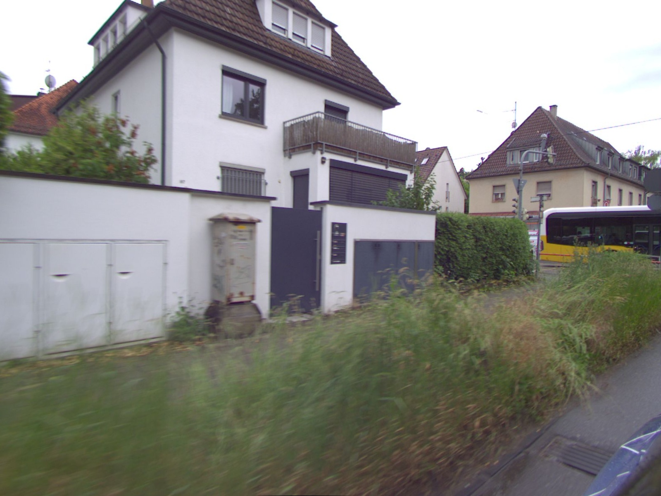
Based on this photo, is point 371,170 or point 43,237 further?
point 371,170

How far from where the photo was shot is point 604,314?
5568 mm

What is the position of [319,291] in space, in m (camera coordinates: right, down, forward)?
(-0.21, 0.73, 7.18)

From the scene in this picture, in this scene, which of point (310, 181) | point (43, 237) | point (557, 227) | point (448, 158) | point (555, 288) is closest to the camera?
point (43, 237)

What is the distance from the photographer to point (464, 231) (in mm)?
10618

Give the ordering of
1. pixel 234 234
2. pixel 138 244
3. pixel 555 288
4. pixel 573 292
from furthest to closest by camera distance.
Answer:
1. pixel 555 288
2. pixel 573 292
3. pixel 234 234
4. pixel 138 244

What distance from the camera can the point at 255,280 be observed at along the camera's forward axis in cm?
624

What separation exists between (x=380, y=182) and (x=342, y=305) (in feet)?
28.5

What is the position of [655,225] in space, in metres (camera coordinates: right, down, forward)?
(16.67, -1.11, 22.23)

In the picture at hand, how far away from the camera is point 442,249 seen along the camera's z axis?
10.2 metres

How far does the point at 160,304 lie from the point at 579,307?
5.76 meters

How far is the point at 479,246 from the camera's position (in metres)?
11.3

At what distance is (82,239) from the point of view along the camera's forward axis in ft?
14.6

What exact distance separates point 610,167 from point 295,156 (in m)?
36.1

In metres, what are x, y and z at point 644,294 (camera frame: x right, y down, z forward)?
(4.75, 0.67, 6.56)

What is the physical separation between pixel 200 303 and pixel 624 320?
5.67 meters

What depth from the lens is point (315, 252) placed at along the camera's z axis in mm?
7108

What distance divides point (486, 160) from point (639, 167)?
19.9m

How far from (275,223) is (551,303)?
13.9ft

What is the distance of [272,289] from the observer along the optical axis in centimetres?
651

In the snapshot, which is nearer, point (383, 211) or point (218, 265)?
point (218, 265)

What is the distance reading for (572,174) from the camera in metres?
35.6

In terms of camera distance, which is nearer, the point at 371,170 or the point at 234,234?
the point at 234,234
